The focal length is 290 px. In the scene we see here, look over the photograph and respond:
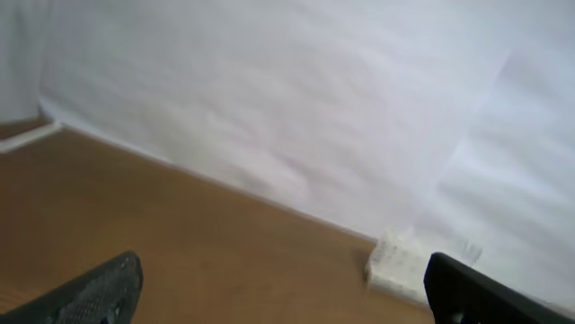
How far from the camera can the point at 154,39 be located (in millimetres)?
595

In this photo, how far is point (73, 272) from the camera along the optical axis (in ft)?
1.074

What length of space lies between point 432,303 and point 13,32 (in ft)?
2.682

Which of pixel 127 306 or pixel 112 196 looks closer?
pixel 127 306

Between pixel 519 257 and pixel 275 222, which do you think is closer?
pixel 275 222

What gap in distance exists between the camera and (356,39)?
1.832 ft

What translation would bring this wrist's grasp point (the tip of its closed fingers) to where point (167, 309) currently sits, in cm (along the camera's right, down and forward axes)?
(-12.8, 12.9, 22.9)

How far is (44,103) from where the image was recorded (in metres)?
0.660

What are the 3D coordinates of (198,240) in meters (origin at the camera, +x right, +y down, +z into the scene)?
(-0.130, 0.122, 0.455)

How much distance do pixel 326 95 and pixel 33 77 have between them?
0.641m

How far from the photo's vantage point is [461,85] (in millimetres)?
565

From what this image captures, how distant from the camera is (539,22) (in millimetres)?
525

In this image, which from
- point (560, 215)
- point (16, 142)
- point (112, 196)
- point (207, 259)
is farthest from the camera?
point (560, 215)

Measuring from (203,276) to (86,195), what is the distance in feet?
0.786

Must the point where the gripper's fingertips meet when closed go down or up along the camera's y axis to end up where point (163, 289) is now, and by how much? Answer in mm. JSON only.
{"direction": "down", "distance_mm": 116}

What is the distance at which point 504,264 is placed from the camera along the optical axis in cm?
65.3

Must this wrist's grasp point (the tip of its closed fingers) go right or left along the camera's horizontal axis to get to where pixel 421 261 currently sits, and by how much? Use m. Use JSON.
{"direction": "right", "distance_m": 0.231}

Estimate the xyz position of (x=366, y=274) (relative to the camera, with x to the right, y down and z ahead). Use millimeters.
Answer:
(153, 200, 523)

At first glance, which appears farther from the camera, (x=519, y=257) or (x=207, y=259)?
(x=519, y=257)

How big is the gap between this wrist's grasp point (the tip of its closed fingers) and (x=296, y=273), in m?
0.393

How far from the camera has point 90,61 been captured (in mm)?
622

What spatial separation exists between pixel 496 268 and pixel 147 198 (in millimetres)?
762

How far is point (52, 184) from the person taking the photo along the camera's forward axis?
1.501 ft

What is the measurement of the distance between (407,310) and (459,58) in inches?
18.33

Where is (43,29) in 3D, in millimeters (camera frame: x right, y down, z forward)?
(-506, -283, 614)

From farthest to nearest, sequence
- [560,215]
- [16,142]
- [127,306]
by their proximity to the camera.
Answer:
[560,215] → [16,142] → [127,306]

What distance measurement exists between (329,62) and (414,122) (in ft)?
0.699
